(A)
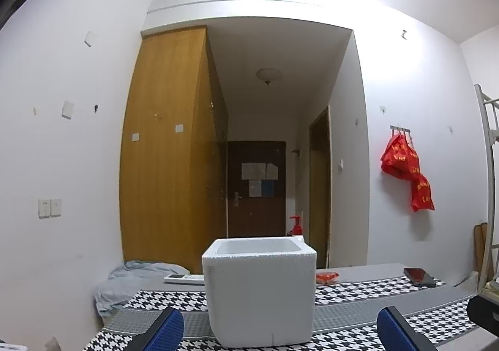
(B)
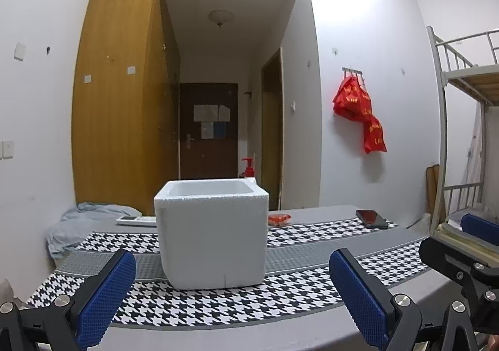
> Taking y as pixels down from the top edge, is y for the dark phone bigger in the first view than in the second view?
yes
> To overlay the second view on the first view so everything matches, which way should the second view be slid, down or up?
down
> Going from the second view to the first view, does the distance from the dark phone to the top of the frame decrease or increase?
increase
